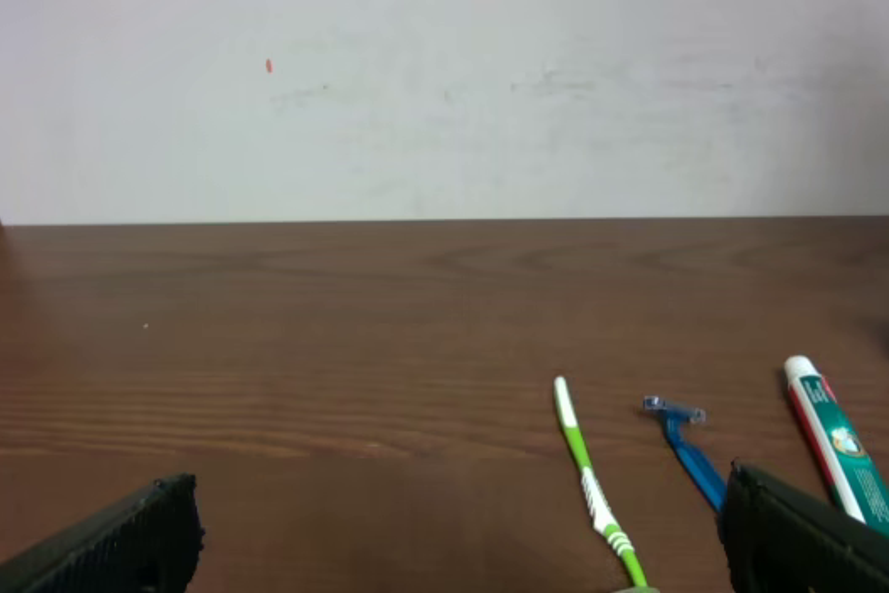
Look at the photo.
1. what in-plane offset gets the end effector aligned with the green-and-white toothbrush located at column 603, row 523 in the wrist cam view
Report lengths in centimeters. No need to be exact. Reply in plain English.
8 centimeters to the right and 14 centimeters down in the gripper's own frame.
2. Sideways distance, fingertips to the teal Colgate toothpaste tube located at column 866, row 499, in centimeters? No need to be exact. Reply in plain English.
My estimate is 21 centimeters to the right.
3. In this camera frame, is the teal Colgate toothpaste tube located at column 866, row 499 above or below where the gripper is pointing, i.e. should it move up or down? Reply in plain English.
Shift down, then it points at the teal Colgate toothpaste tube located at column 866, row 499.
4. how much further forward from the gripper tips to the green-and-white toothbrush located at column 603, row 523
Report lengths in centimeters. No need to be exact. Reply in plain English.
Approximately 12 centimeters.
